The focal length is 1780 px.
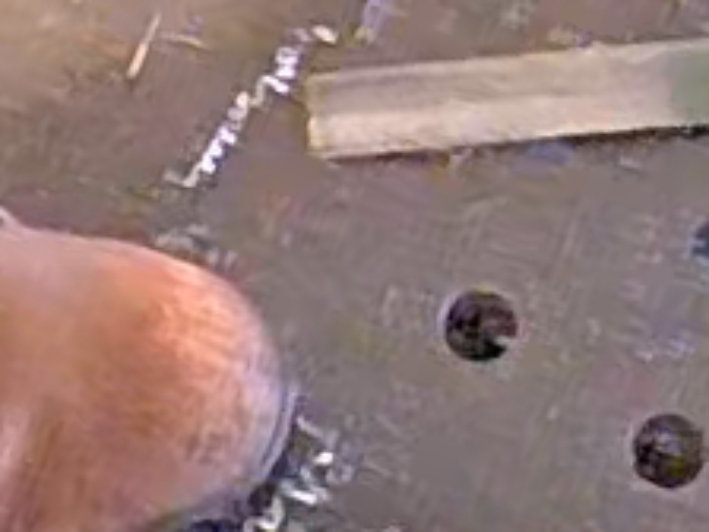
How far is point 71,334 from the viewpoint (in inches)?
21.36

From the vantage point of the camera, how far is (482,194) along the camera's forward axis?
24.24 inches

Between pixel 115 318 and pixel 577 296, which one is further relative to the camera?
pixel 577 296

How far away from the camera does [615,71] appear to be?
62.4 centimetres

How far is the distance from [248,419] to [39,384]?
63mm

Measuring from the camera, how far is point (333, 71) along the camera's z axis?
631 mm

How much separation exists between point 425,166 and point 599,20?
83mm

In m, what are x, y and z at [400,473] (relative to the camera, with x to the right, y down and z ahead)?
(0.015, 0.068, 0.587)

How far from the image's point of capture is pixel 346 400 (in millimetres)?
595

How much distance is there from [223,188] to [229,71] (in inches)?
1.85

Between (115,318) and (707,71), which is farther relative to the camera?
(707,71)

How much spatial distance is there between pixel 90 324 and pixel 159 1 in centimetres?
15.6

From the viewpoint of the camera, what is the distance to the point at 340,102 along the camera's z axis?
62.6 centimetres

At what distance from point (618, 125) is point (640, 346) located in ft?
0.262

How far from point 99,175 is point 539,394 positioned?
0.557 feet

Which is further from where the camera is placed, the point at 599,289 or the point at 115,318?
the point at 599,289

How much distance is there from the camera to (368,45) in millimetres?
635

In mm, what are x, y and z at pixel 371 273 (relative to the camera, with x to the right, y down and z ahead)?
(6, 3, 609)

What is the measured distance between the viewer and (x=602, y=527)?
0.583 metres

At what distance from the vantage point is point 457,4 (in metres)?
0.639

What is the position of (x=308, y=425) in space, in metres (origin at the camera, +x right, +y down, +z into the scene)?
(-0.015, 0.052, 0.589)
